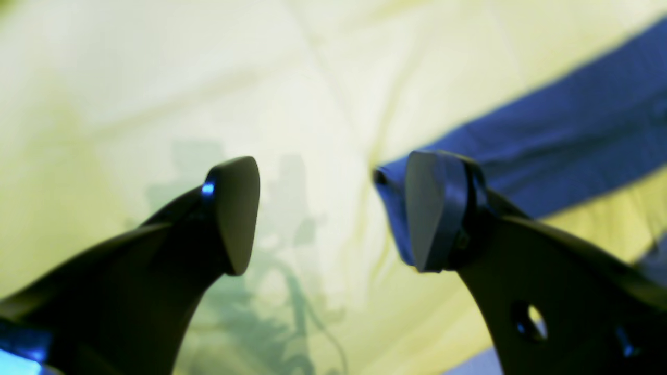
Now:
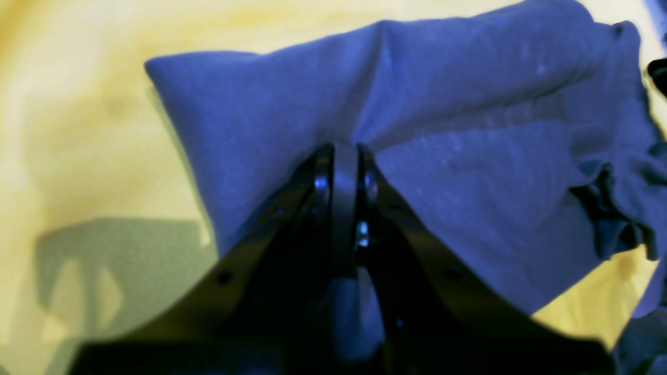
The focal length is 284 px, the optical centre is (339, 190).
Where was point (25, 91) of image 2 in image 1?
[402, 132]
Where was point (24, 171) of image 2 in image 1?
[406, 151]
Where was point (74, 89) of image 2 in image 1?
[411, 129]
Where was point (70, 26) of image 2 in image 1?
[407, 113]
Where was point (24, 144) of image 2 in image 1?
[405, 145]
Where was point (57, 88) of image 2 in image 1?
[408, 130]
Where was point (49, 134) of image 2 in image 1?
[409, 141]
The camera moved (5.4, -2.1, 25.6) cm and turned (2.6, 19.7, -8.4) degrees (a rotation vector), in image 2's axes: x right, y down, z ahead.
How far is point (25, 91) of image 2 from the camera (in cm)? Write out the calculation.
Same point in image 1: (402, 132)
Lens distortion: too large to triangulate
Depth: about 7.6 cm
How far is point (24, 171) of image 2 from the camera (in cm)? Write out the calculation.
Same point in image 1: (406, 151)
Lens distortion: too large to triangulate
Depth: about 7.5 cm
